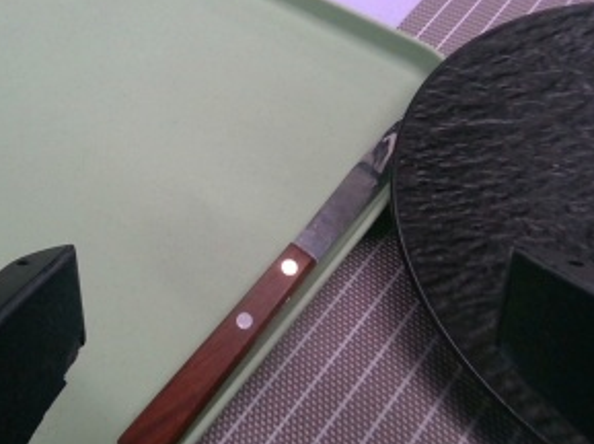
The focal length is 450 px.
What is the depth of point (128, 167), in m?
0.216
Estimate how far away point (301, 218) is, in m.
0.196
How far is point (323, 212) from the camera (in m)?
0.186
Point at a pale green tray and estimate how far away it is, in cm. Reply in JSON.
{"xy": [142, 126], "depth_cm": 22.6}
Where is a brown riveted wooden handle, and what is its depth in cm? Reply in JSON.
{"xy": [157, 428], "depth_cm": 15.3}
